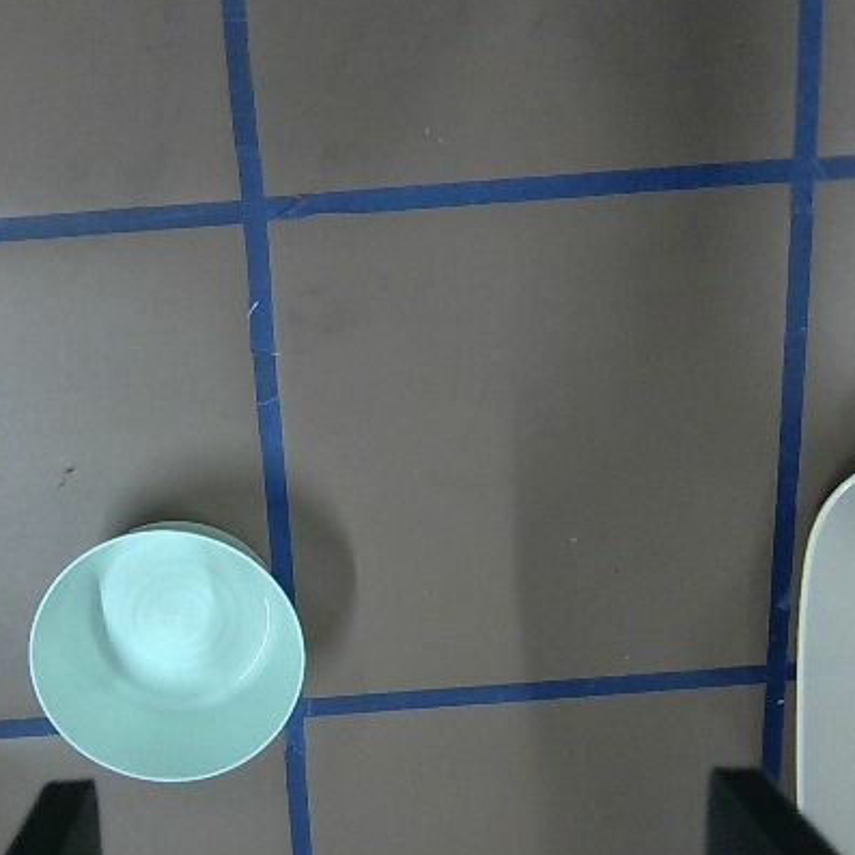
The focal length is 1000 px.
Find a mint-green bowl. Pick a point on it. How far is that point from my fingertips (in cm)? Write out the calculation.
Where the fingertips would meet: pixel (399, 802), depth ≈ 16.0 cm
Mint-green bowl: pixel (169, 640), depth ≈ 47.6 cm
Forward = object depth − fingertip depth = 47.6 − 16.0 = 31.6 cm
Right of the fingertips ≈ -8.9 cm
Down from the fingertips ≈ 4.1 cm
Distance = √(forward² + right² + down²) = √(31.6² + (-8.9)² + 4.1²) = 33.1 cm
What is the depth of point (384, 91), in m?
0.415
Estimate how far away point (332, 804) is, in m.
0.502
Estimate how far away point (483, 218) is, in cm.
42.9
